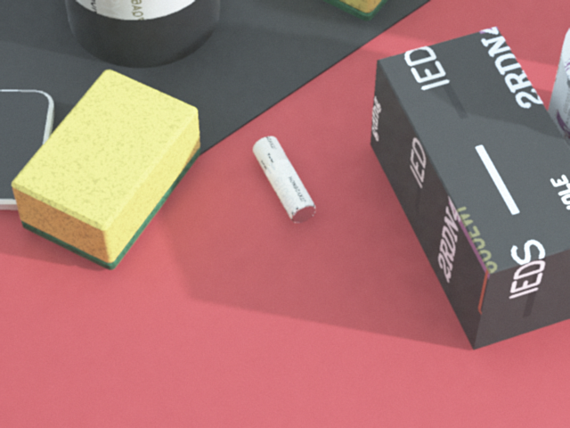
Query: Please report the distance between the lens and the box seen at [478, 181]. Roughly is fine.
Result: 68 centimetres
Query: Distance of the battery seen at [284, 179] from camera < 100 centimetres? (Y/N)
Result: Y
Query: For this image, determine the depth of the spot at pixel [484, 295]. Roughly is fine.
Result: 67 centimetres
